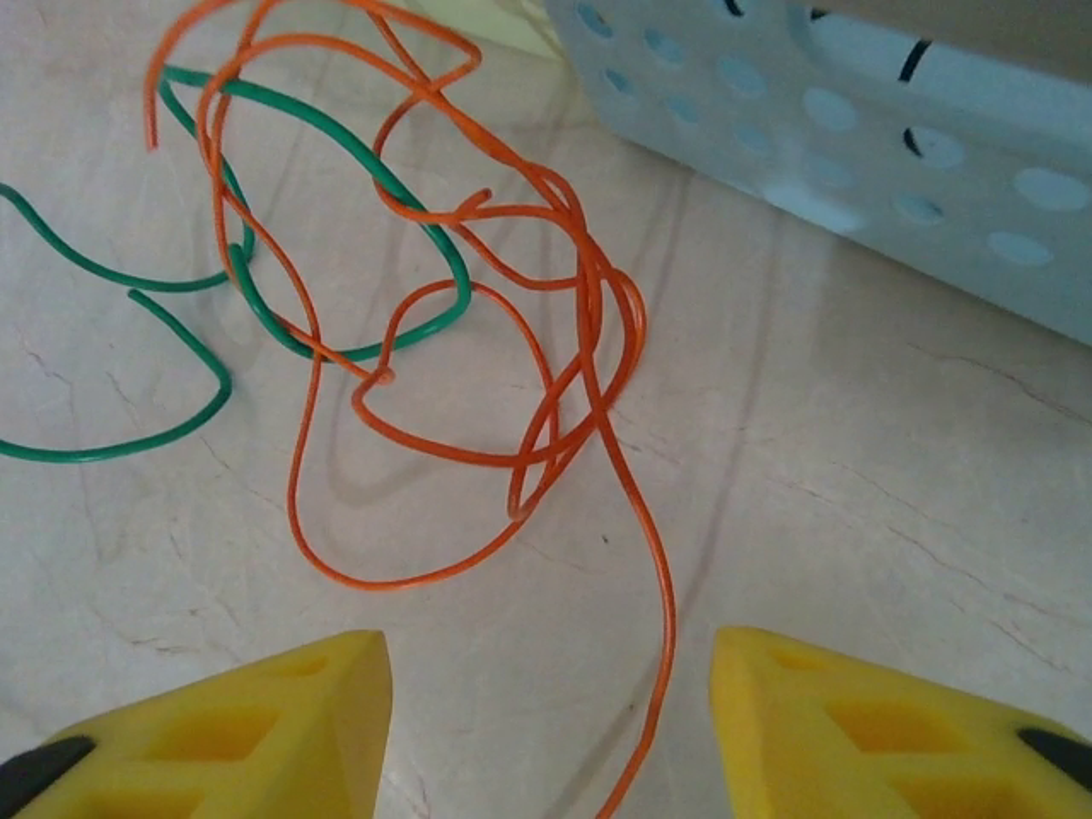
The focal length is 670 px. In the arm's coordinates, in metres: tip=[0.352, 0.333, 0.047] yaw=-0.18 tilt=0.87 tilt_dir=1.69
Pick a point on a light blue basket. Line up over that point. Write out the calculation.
Light blue basket: at (952, 166)
Spot straight below the gripper: (605, 664)
Gap right in the picture ≈ 0.059 m
Gap up in the picture ≈ 0.059 m
Picture right, in the arm's axes = (cos(yaw), sin(yaw)) = (cos(-0.18), sin(-0.18)) = (0.984, -0.179)
Picture up, in the arm's axes = (-sin(yaw), cos(yaw)) = (0.179, 0.984)
Move = gap right · picture right + gap up · picture up = 0.059 · (0.984, -0.179) + 0.059 · (0.179, 0.984) = (0.069, 0.047) m
Goal = tip + move = (0.352, 0.333) + (0.069, 0.047) = (0.421, 0.380) m
Distance to move = √(0.069² + 0.047²) = 0.083 m
Lined up before the move (within 0.02 m)? 0.083 ≥ 0.02, so no
